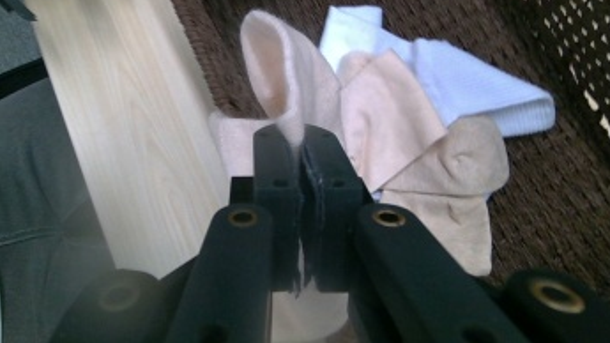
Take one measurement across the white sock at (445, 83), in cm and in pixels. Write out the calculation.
Real size ≈ 19.1 cm
Edges: (325, 24), (541, 130)
Size in pixels = √((541 − 325)² + (130 − 24)²) = 241 px
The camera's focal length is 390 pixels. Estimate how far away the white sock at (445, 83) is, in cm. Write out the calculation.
Depth = focal length × real size ÷ size in pixels = 390 × 19.1 ÷ 241 = 30.9 cm
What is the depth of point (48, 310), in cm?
40.7
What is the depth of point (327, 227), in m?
0.080
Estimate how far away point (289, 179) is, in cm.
8.2
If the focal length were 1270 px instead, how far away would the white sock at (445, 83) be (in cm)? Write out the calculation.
Depth = focal length × real size ÷ size in pixels = 1270 × 19.1 ÷ 241 = 100.7 cm
